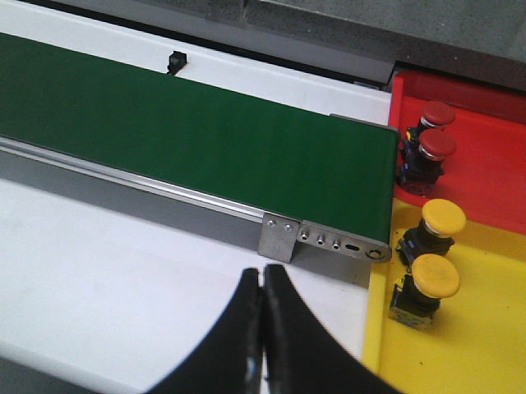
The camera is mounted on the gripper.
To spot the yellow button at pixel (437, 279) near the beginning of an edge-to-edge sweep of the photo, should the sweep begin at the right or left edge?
right
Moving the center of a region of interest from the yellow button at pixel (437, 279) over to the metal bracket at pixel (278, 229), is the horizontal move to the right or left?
left
